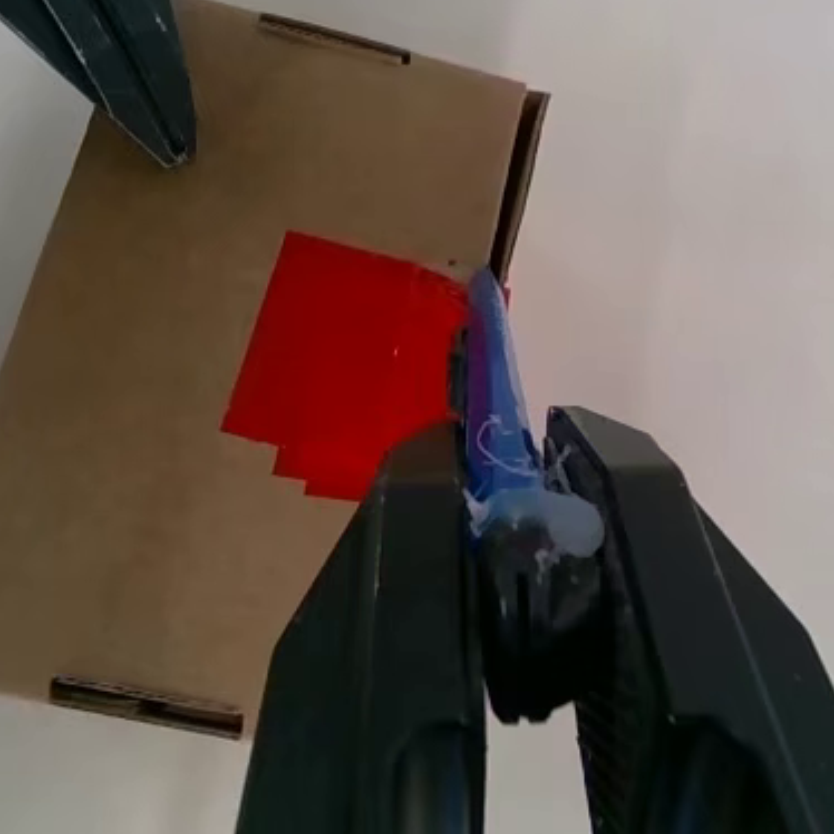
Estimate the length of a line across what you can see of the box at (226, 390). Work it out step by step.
Actual span ≈ 12.7 cm
Edges: (112, 711), (352, 39)
Apparent span = sqrt((352 - 112)^2 + (711 - 39)^2) = 714 px
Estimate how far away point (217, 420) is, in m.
0.148
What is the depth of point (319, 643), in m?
0.063
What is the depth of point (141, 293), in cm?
15.4
